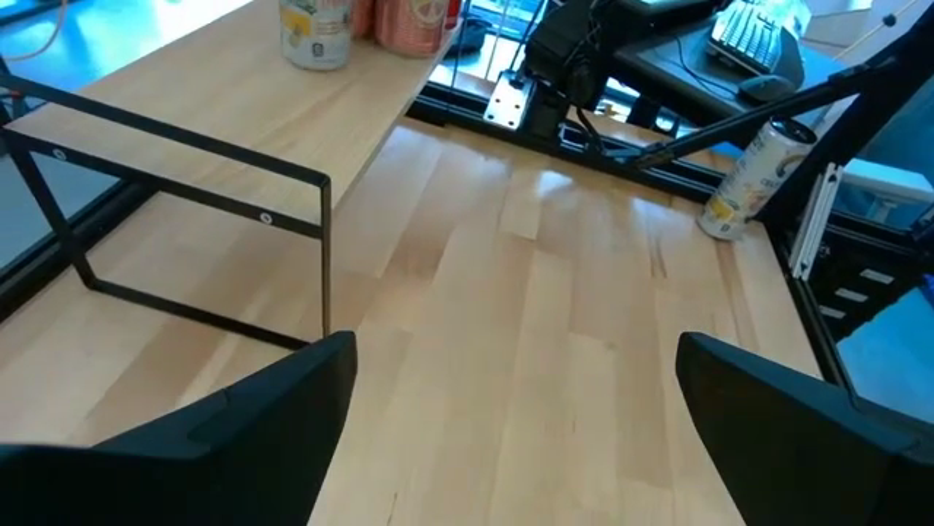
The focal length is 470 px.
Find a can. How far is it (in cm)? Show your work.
Pixel: (780, 146)
Edge pixels: (736, 163), (774, 193)
Apparent span = sqrt((774 - 736)**2 + (193 - 163)**2) = 48 px
Actual span ~ 5.6 cm
Distance from the camera = focal length * actual span / apparent span = 470 * 5.6 / 48 = 54.8 cm
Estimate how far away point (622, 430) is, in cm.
39.8
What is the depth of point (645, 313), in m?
0.499
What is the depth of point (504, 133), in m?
0.666
